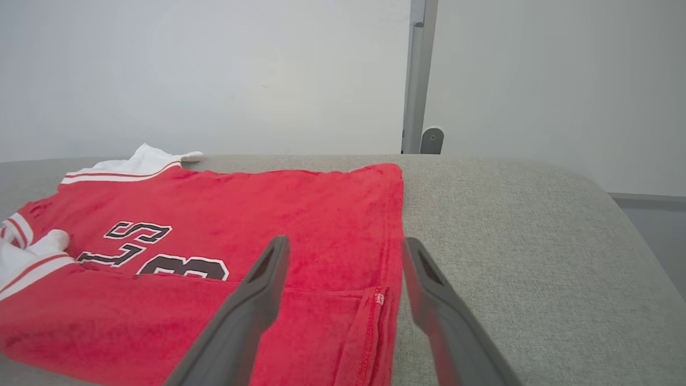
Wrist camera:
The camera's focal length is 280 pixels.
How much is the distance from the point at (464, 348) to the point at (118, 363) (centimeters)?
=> 24.2cm
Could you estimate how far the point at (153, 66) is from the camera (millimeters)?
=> 511mm
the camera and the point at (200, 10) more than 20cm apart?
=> Yep
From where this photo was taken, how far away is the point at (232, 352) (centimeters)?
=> 6.3cm
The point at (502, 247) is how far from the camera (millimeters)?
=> 256mm
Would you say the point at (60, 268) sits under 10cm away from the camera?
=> Nope
